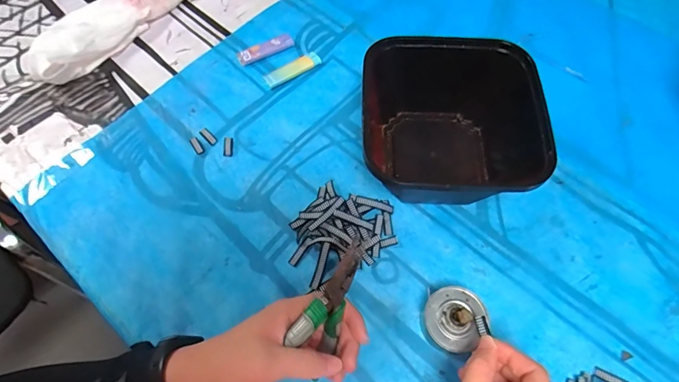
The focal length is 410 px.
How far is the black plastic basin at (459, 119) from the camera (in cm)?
45.1
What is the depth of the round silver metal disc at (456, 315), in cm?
39.4
